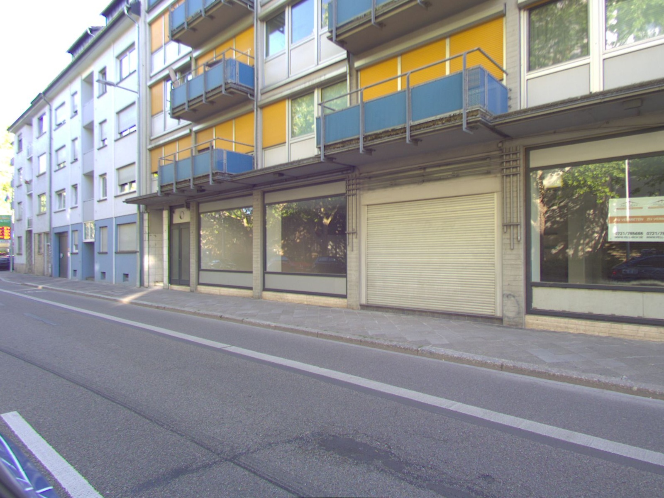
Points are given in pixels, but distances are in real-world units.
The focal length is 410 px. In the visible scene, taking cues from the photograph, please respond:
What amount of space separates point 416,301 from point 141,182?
14.8 metres

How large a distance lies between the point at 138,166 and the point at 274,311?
12.0m

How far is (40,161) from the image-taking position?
104 ft

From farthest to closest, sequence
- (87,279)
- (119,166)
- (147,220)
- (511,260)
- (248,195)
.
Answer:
(87,279) → (119,166) → (147,220) → (248,195) → (511,260)

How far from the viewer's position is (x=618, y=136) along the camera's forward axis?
22.3ft

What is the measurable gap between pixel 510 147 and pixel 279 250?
7933mm

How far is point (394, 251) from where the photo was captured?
32.2ft

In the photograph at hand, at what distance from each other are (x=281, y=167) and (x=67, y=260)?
931 inches

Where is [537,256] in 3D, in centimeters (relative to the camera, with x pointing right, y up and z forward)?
(398, -14, 795)

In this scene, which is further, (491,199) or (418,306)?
(418,306)

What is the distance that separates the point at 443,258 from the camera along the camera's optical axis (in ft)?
29.4

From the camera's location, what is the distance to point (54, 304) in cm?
1429

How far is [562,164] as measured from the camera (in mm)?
7323

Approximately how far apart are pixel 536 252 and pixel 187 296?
37.9 ft

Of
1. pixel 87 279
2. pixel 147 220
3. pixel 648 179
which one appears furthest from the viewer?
pixel 87 279

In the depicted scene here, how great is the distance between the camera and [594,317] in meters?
7.00

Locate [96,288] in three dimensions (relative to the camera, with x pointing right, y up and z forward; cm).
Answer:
(-1125, -184, 2004)

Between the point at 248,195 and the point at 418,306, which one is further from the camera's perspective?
the point at 248,195

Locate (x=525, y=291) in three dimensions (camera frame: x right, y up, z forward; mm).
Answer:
(3637, -765, 7707)

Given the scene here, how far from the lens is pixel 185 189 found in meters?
13.8

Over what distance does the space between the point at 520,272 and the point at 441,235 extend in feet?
6.14

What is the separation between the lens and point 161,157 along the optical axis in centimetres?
1796

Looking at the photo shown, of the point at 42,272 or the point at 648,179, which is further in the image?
the point at 42,272
